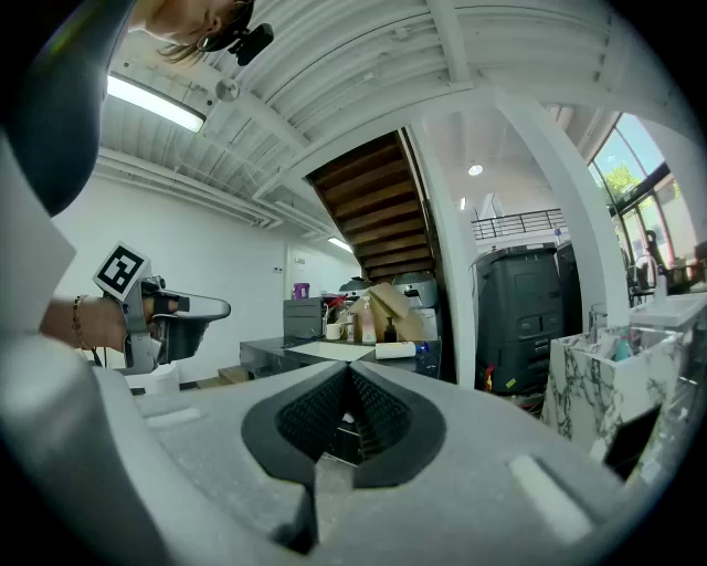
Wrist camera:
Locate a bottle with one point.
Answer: (396, 350)
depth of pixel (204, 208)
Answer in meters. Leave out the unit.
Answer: 1.97
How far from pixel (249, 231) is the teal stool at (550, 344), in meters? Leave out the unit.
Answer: no teal stool visible
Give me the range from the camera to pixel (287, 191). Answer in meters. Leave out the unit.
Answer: 2.34
